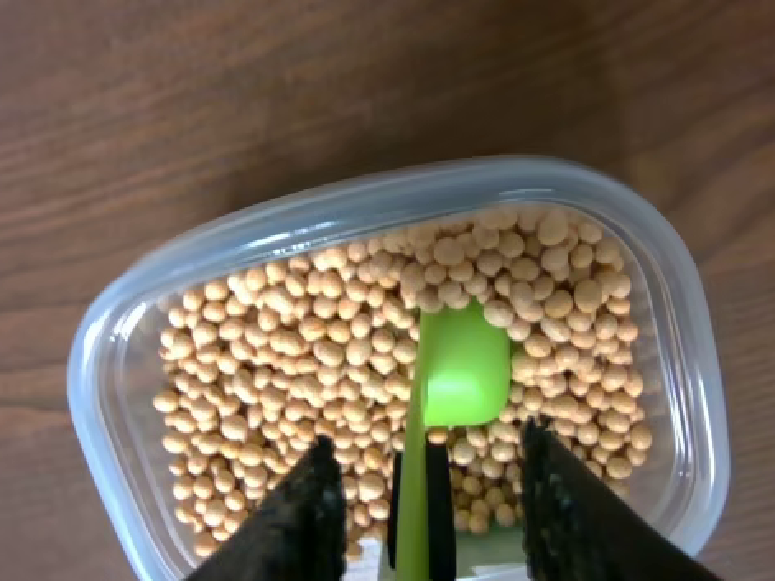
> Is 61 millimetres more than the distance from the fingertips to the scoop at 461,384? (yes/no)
yes
